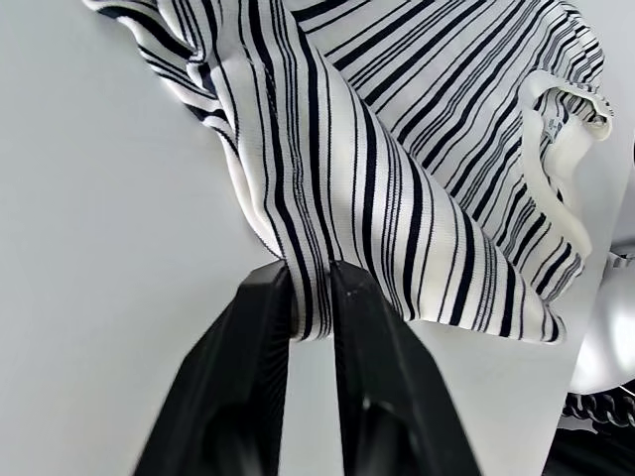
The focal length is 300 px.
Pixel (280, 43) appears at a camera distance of 0.116 m.
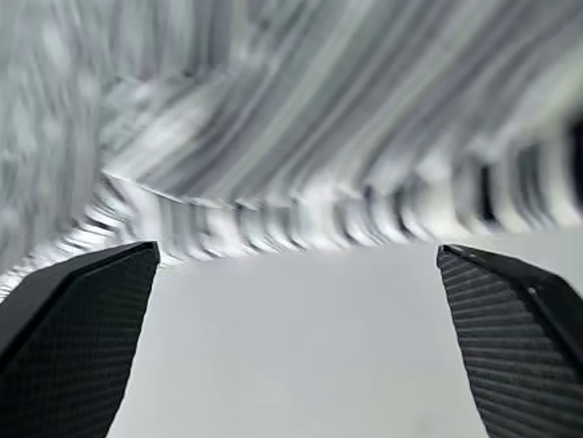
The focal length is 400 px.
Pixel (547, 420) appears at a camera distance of 0.057 m.
